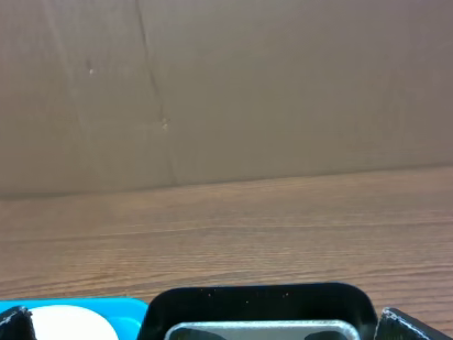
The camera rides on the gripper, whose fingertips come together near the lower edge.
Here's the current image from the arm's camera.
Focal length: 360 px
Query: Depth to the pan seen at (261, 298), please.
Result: Looks like 32.1 centimetres.
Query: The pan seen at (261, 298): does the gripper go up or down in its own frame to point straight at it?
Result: Move down.
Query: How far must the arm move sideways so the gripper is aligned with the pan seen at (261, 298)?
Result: 5.2 centimetres right, roughly.
